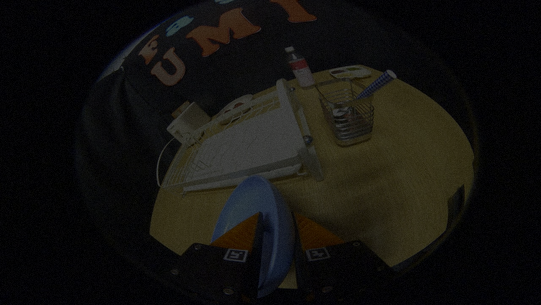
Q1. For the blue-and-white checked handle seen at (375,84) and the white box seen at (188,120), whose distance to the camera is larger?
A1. The white box.

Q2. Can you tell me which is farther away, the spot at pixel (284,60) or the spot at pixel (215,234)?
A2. The spot at pixel (284,60).

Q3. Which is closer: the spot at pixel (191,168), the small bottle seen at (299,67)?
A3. The small bottle seen at (299,67).

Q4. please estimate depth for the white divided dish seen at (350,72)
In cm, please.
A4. 36.5 centimetres.

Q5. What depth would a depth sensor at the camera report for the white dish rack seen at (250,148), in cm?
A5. 32.8 centimetres.

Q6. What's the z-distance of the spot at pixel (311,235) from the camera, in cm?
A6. 9.1 centimetres.

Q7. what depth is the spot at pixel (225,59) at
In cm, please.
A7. 50.2 centimetres.

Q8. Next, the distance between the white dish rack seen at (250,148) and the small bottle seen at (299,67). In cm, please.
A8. 33.2 centimetres.

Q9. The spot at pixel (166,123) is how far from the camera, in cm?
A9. 78.1 centimetres.

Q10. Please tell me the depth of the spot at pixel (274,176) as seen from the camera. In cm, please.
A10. 21.3 centimetres.

